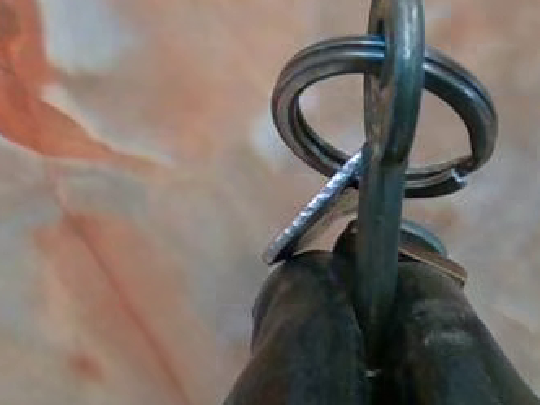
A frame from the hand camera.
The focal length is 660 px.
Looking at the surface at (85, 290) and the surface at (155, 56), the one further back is the surface at (85, 290).
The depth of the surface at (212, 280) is 20.2 centimeters.
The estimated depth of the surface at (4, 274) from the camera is 20.4 centimeters.
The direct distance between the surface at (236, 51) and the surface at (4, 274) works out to 10.2 centimeters.
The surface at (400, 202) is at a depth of 7.7 centimeters.
